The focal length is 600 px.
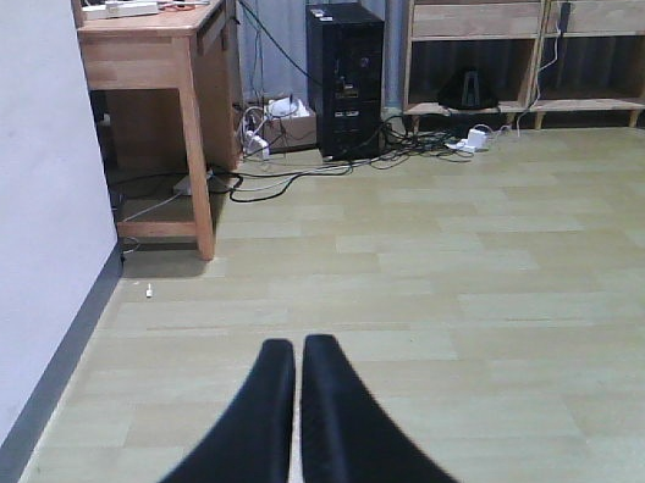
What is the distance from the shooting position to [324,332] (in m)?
1.62

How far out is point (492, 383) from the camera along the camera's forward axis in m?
1.44

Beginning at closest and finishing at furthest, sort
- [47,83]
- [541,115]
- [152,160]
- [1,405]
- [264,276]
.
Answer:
[1,405]
[47,83]
[264,276]
[152,160]
[541,115]

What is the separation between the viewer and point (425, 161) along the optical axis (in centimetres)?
269.2

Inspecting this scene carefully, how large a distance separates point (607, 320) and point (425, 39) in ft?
5.27

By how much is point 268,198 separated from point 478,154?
101.9cm

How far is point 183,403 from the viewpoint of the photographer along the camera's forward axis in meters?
1.39

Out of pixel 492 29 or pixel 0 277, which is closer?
pixel 0 277

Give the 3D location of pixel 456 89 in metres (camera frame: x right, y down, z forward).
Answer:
(0.648, -0.737, 2.946)

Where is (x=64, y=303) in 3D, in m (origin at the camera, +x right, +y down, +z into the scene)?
(-0.620, 0.149, 1.439)

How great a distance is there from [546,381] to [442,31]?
181.9 cm

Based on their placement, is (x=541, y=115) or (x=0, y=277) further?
(x=541, y=115)

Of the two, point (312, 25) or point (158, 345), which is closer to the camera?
point (158, 345)

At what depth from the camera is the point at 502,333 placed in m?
1.61

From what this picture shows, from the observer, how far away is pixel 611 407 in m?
1.37

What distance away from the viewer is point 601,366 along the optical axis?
4.903 ft

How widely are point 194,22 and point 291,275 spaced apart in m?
0.79

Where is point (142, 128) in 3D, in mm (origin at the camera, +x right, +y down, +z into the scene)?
(-765, -480, 2534)

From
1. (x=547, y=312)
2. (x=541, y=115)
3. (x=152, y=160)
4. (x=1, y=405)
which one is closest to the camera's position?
(x=1, y=405)

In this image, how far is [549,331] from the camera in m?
1.61

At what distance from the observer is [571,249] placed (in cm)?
199.1

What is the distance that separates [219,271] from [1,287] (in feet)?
2.63

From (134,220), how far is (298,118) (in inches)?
36.59
